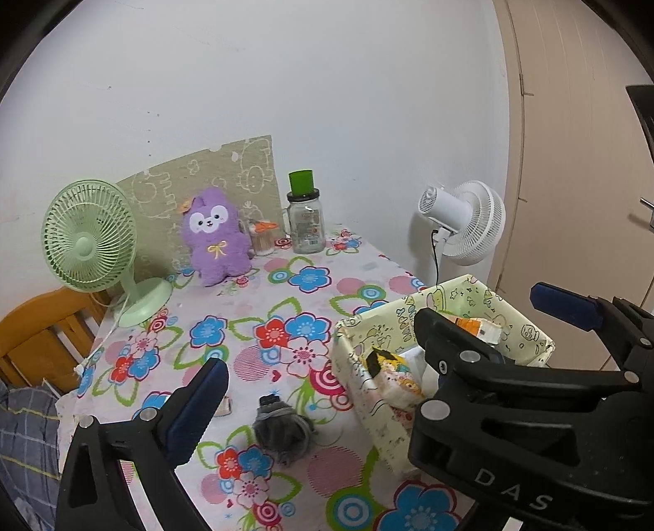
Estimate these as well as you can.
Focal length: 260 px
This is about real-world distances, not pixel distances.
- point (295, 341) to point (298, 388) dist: 0.083 metres
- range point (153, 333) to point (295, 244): 0.366 metres
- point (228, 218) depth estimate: 0.533 metres
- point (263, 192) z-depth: 0.631 metres
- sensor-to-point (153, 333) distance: 0.400 metres
